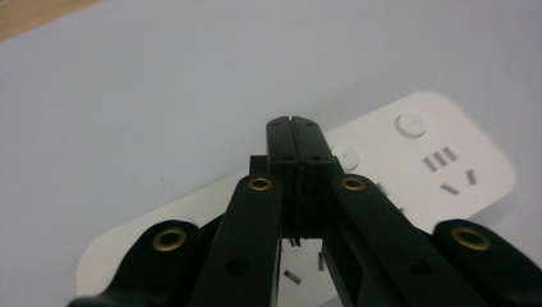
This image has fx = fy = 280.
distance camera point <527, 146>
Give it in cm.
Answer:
17.7 cm.
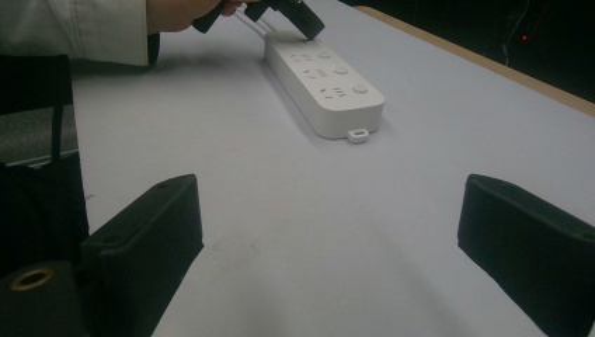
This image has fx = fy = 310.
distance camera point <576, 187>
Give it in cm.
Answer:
25.8 cm.
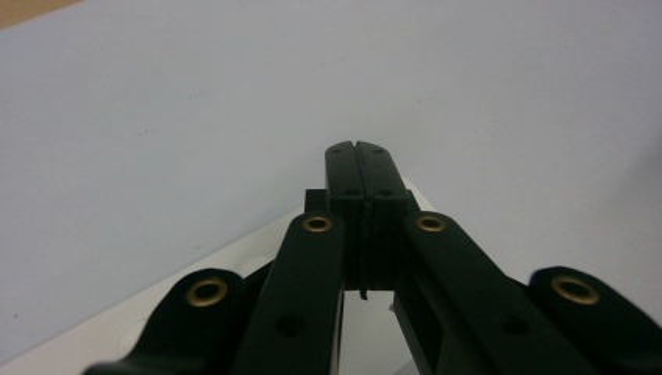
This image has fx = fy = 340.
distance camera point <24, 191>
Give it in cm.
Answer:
17.0 cm.
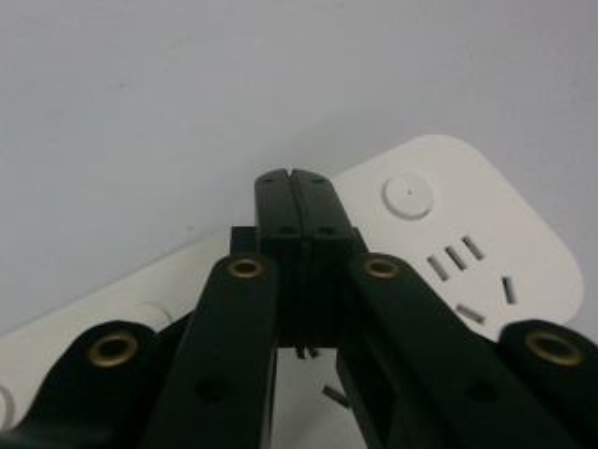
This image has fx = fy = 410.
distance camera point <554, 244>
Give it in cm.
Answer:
12.6 cm.
